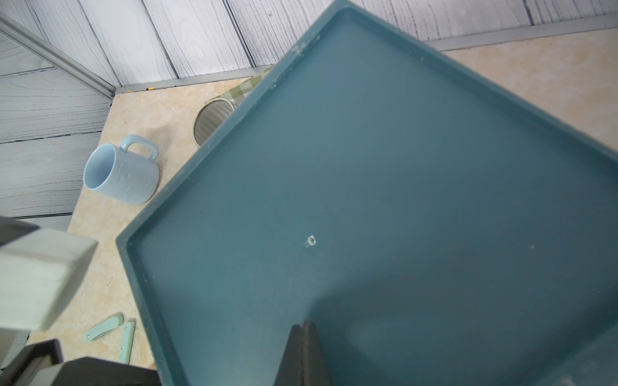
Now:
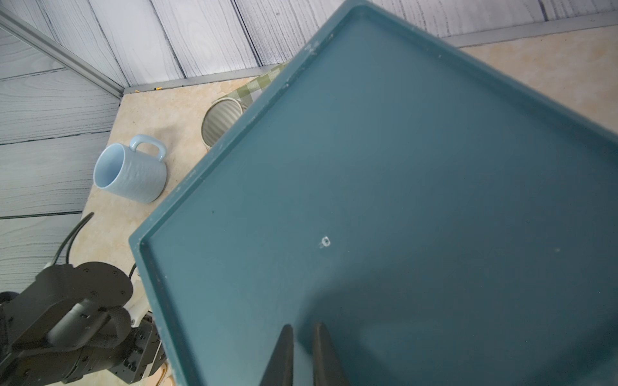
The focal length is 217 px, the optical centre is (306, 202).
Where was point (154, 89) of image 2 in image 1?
[147, 89]
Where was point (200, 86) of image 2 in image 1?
[193, 86]
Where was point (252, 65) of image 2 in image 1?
[245, 65]
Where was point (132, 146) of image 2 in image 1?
[123, 146]
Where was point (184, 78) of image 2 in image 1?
[177, 78]
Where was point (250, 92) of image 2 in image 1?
[243, 92]
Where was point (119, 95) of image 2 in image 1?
[110, 94]
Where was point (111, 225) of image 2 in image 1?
[102, 227]
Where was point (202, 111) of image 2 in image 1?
[194, 111]
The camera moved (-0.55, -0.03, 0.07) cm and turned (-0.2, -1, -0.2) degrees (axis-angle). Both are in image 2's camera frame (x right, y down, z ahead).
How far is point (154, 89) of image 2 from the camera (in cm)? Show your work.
In image 1: (147, 89)
Lens distortion: small, but non-square pixels can throw off triangulation
Depth ~ 57.4 cm
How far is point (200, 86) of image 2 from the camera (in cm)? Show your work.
In image 1: (193, 86)
Lens distortion: small, but non-square pixels can throw off triangulation
Depth ~ 50.6 cm
